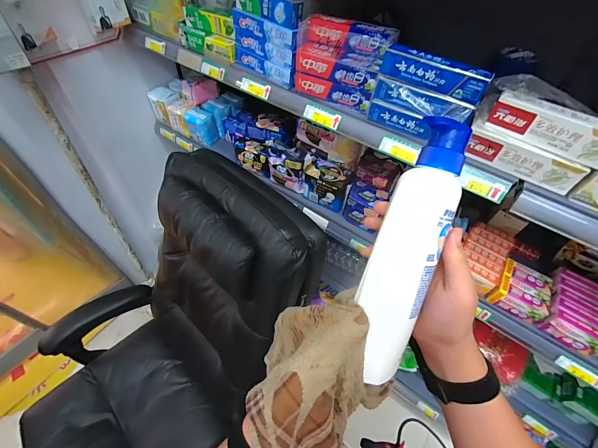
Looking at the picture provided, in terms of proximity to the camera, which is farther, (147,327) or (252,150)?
(147,327)

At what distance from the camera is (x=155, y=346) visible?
106.3 centimetres

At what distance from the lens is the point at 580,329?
664 millimetres

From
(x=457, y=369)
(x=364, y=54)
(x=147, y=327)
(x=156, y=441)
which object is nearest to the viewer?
(x=457, y=369)

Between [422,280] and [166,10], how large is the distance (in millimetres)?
1015

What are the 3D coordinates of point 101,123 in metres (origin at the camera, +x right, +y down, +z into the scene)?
(-0.761, -0.387, 1.102)

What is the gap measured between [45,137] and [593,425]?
2.057m

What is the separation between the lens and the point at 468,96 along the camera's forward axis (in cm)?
49.8

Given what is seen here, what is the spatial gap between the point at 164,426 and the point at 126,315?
0.837 meters

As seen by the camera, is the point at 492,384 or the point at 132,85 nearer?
the point at 492,384

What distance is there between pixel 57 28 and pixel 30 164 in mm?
485

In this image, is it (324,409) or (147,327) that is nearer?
(324,409)

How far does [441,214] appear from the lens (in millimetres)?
228

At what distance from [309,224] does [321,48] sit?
381mm

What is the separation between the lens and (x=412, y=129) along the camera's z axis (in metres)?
0.583

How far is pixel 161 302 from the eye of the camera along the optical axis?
1023 mm

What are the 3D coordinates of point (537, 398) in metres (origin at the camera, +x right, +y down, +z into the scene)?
(0.770, 0.561, 0.921)

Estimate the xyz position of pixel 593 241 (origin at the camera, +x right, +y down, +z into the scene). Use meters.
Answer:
(0.503, 0.031, 0.488)

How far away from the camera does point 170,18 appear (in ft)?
2.734

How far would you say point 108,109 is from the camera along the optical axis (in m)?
1.096

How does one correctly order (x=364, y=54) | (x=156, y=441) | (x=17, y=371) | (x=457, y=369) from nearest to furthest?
(x=457, y=369) < (x=364, y=54) < (x=156, y=441) < (x=17, y=371)

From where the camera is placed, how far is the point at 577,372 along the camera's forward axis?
69.1 centimetres

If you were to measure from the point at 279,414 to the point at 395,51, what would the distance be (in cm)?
58.0
